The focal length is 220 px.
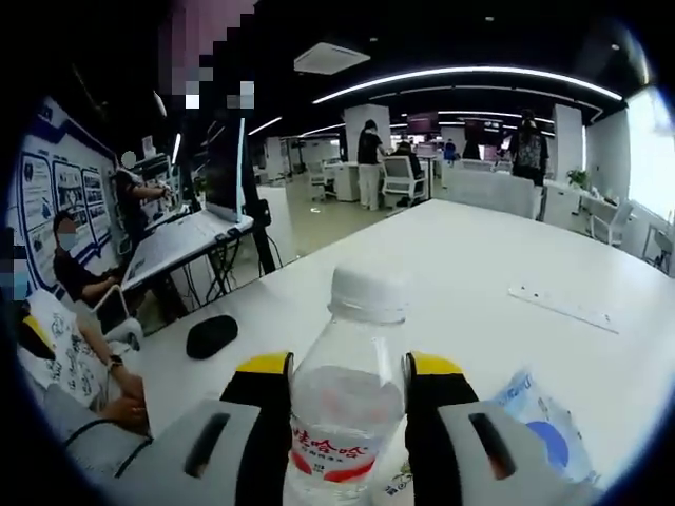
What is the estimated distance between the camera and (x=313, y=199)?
4798mm

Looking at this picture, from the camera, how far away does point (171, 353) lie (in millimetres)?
264

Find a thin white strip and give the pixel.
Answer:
(559, 307)

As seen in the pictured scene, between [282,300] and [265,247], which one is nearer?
[282,300]

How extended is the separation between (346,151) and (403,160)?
2829 millimetres

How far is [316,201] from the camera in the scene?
458.7cm

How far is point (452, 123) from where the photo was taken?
4142mm

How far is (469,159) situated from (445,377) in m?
2.810

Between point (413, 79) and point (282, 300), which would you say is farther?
point (413, 79)

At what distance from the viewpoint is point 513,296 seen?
32.2cm

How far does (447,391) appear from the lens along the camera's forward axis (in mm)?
67

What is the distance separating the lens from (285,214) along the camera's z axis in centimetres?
191.8

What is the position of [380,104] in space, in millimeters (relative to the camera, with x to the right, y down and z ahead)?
(835, -3895, 4686)

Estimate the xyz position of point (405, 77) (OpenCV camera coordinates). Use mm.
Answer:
(1116, -3461, 3139)

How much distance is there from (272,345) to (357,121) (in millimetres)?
5653

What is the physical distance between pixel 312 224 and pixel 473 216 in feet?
9.058

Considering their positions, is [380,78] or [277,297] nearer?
[277,297]

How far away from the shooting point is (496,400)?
0.508 feet
